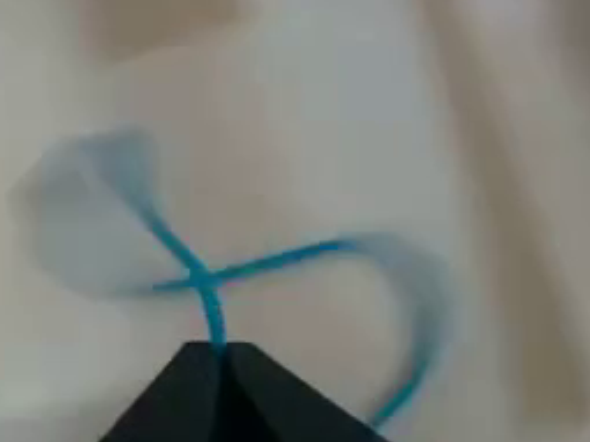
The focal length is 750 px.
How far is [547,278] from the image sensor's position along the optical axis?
0.16m

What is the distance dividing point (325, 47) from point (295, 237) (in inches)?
1.65

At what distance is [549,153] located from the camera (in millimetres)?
162

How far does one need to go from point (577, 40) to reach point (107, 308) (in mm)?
111

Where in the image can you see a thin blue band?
(209, 276)

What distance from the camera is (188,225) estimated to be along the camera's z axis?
0.16 m

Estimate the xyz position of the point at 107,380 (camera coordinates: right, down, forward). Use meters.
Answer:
(-0.039, 0.033, 0.151)

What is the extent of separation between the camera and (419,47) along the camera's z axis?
0.17 m

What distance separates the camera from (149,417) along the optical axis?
7.8 cm

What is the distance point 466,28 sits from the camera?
0.549ft

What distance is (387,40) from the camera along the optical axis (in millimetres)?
167

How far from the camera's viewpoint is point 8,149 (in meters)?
0.16

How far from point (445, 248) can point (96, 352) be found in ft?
0.24

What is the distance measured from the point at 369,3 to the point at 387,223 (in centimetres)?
4.9

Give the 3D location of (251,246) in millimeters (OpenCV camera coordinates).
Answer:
(-10, 5, 157)
